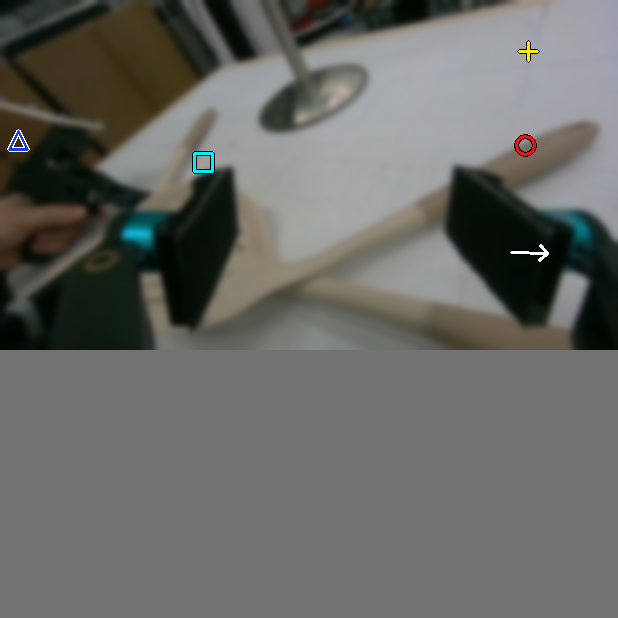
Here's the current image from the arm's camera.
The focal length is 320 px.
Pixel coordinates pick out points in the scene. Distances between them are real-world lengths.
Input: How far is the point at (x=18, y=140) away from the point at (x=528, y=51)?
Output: I'd say 206.2 cm.
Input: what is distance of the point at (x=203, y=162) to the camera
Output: Close to 38.9 cm.
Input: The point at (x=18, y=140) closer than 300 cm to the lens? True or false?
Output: true
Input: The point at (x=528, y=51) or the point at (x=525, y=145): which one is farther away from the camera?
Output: It would be the point at (x=528, y=51).
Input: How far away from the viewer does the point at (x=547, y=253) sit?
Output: Estimated at 6.2 cm.
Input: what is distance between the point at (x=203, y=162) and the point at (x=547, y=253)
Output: 37.4 cm or so.
